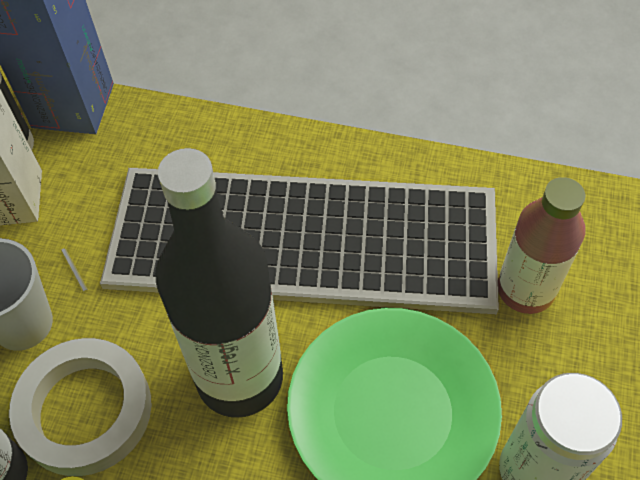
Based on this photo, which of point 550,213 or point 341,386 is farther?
point 341,386

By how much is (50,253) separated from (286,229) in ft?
0.74

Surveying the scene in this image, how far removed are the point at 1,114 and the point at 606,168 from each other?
4.214 ft

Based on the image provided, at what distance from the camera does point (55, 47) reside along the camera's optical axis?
29.80 inches

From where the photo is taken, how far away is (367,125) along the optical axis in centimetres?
175.8

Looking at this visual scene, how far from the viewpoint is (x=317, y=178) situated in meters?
0.81

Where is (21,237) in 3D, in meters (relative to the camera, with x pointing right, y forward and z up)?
(-0.285, 0.801, 0.002)

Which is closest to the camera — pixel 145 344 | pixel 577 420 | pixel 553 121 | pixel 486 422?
pixel 577 420

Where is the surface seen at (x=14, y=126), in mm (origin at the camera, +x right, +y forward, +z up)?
(-280, 767, 104)

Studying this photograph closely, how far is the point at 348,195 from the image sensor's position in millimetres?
798

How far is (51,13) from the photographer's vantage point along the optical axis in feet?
2.38

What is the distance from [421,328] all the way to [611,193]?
9.73 inches

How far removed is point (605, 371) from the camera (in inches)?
28.33

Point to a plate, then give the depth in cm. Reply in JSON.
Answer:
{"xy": [394, 401], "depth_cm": 70.5}

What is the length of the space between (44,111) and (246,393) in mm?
378

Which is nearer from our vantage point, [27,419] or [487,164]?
[27,419]

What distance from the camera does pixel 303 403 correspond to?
2.271ft

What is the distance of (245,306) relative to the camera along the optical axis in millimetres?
548
